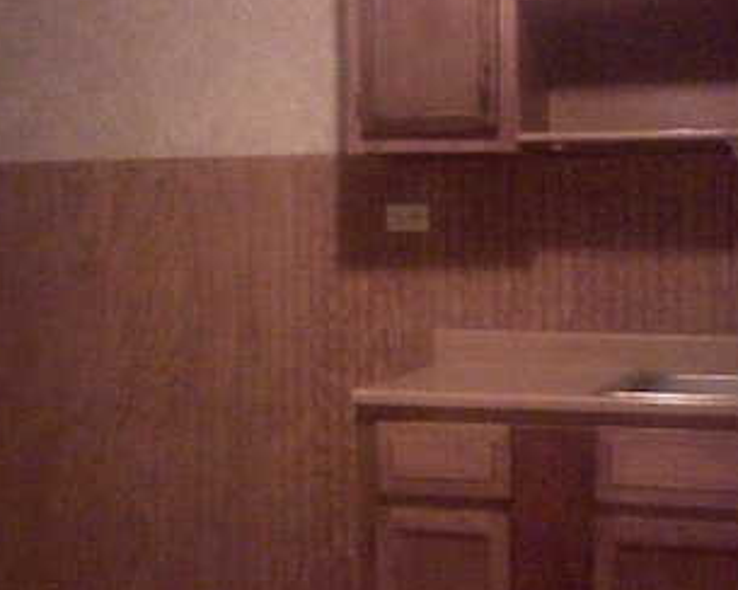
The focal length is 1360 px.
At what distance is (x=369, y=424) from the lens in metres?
2.86

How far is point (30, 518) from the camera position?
3776 mm

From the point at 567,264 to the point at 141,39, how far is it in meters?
1.30

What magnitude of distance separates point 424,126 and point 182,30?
90 cm

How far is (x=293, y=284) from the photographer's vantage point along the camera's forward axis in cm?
351

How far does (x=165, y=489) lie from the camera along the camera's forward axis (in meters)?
3.64

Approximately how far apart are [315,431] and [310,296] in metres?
0.35

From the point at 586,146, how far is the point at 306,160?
2.58ft

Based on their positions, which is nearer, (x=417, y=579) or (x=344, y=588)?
(x=417, y=579)

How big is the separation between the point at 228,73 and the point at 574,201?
98cm

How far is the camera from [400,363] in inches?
135

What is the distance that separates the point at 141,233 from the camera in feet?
12.0

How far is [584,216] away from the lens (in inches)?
127

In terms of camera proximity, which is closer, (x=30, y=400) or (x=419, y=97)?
(x=419, y=97)

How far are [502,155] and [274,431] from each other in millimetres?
948

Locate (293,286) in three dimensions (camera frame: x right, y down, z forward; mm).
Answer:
(-192, -22, 3511)

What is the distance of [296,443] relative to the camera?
3526mm

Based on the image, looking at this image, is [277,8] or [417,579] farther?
[277,8]

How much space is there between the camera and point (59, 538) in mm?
3748

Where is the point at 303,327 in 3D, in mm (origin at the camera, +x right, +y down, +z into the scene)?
(-167, 84, 3510)

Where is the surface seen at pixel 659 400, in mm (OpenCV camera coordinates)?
(573, 208, 2668)
